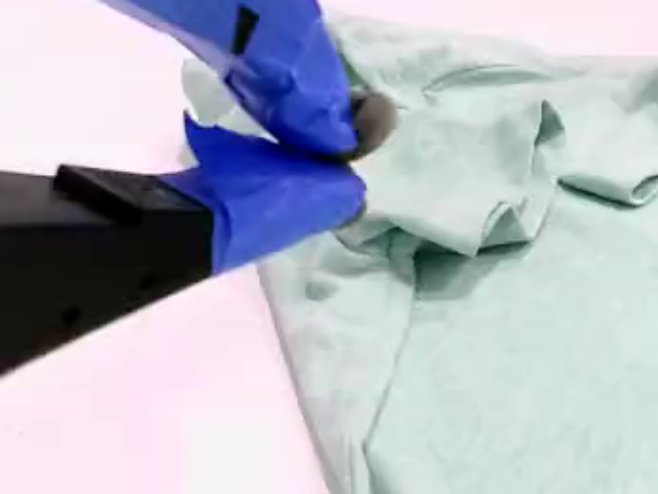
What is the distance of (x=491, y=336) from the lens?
112mm

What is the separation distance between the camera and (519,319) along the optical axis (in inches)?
4.48

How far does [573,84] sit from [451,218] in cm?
7.2

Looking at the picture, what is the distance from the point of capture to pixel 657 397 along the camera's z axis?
95mm

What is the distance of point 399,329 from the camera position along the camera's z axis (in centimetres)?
11.6

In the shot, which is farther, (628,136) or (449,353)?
(628,136)

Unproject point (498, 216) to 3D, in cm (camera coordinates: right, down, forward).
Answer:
(2.9, -0.5, 12.8)

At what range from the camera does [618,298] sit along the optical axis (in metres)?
0.113

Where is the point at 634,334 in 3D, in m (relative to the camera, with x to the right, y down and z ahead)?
(0.044, 0.013, 0.106)

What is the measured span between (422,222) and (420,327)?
20mm

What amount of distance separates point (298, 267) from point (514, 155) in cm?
5.1

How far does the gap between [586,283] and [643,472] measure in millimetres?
38

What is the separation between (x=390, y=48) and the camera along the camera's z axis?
0.640 feet

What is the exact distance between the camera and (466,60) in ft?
0.621

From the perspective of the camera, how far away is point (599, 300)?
11.4 centimetres

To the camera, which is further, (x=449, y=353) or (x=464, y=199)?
(x=464, y=199)

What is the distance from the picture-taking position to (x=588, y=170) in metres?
0.143

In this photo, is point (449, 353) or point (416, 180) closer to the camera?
point (449, 353)

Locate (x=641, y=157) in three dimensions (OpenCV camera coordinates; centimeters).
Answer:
(6.3, -1.8, 14.6)

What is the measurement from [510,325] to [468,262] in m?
0.018

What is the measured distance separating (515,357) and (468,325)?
1.1 cm
